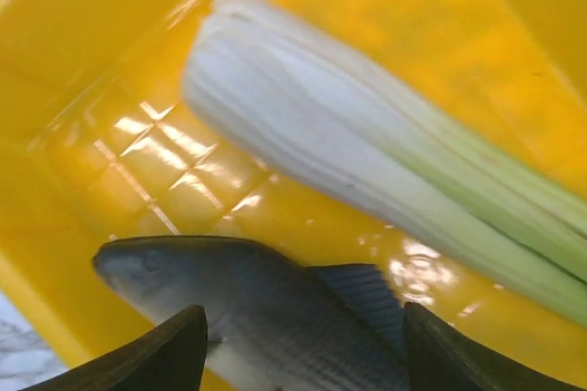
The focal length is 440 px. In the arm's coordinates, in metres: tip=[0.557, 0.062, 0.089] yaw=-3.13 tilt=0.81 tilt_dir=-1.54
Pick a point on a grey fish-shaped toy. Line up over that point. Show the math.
Grey fish-shaped toy: pixel (304, 338)
Where the gripper would land: (308, 296)
Offset right in the image ≈ -0.002 m
Offset up in the image ≈ -0.016 m
Image right, in the arm's axes = (cos(yaw), sin(yaw)) = (cos(-3.13), sin(-3.13)) = (-1.000, -0.012)
Image up, in the arm's axes = (-sin(yaw), cos(yaw)) = (0.012, -1.000)
Move = offset right · image right + offset up · image up = -0.002 · (-1.000, -0.012) + (-0.016) · (0.012, -1.000) = (0.002, 0.016) m
Goal = tip + move = (0.557, 0.062) + (0.002, 0.016) = (0.559, 0.078) m
Length of the move = √(0.002² + 0.016²) = 0.016 m
Already lined up (within 0.02 m)? 0.016 < 0.02, so yes
